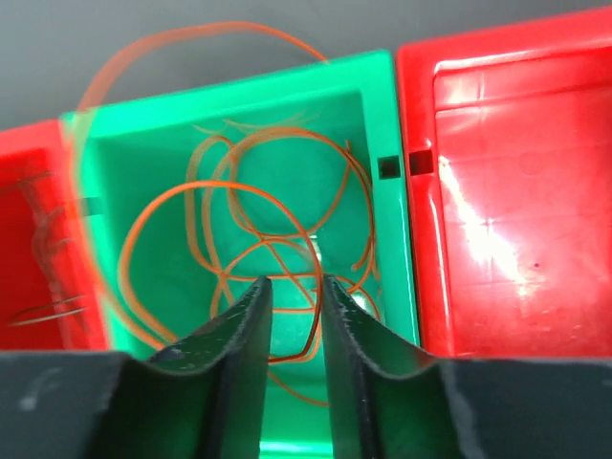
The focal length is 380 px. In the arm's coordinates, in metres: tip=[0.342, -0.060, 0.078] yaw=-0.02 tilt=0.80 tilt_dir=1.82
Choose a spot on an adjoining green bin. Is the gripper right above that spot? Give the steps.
Adjoining green bin: at (143, 141)
Where the gripper would land: (326, 258)
Error right in the image ≈ -0.064 m
Error up in the image ≈ 0.057 m
Image right, in the arm's axes = (cos(yaw), sin(yaw)) = (cos(-0.02), sin(-0.02)) = (1.000, -0.020)
Image up, in the arm's axes = (-sin(yaw), cos(yaw)) = (0.020, 1.000)
Move = error right · image right + error up · image up = -0.064 · (1.000, -0.020) + 0.057 · (0.020, 1.000) = (-0.063, 0.058) m
Target = tip + move = (0.342, -0.060) + (-0.063, 0.058) = (0.279, -0.002) m
Distance to move = √((-0.063)² + 0.058²) = 0.086 m
Lined up (within 0.02 m)? 0.086 ≥ 0.02, so no
